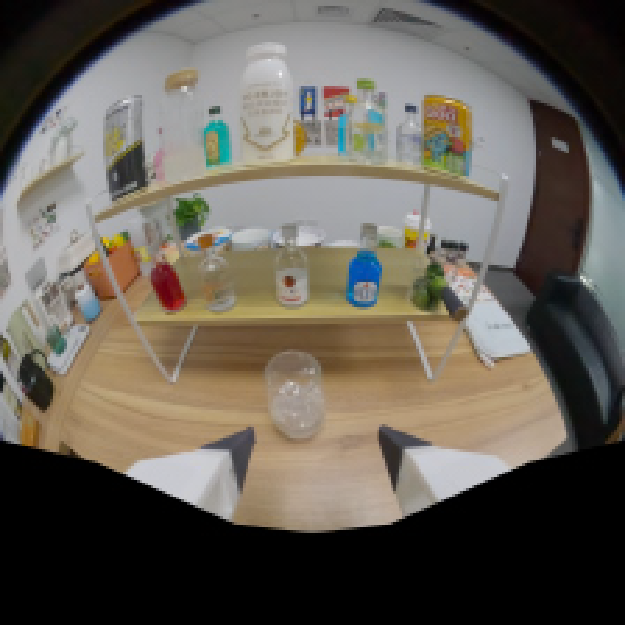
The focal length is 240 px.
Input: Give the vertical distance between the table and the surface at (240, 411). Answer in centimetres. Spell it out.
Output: Zero centimetres
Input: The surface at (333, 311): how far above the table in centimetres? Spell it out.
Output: Sixteen centimetres
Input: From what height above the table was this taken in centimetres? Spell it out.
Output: Thirty-four centimetres
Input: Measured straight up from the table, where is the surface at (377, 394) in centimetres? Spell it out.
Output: Zero centimetres
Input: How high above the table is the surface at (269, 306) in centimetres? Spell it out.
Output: Sixteen centimetres
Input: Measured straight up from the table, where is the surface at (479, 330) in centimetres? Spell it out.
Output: Two centimetres
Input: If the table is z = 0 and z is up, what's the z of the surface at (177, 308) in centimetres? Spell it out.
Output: Sixteen centimetres
